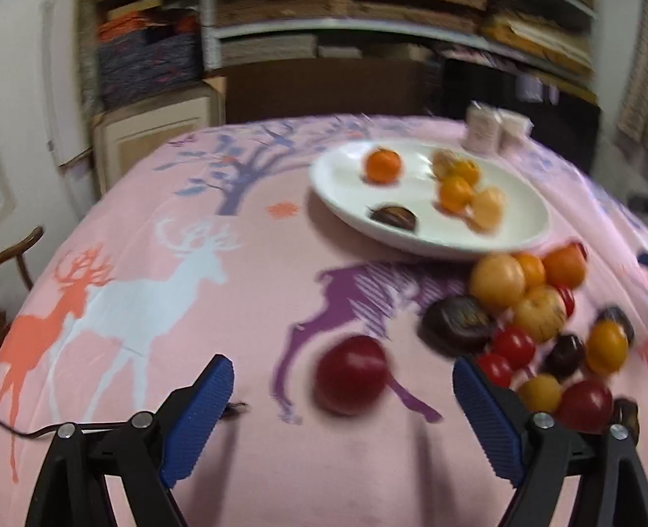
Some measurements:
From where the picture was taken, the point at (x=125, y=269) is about 22.7 centimeters away.
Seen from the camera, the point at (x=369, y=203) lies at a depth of 29.7 centimeters.
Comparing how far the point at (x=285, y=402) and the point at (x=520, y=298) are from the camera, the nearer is the point at (x=285, y=402).
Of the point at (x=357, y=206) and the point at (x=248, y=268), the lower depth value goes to the point at (x=248, y=268).
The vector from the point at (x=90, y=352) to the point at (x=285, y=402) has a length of 15.1 centimeters.
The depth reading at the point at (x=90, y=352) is 16.1 centimeters.
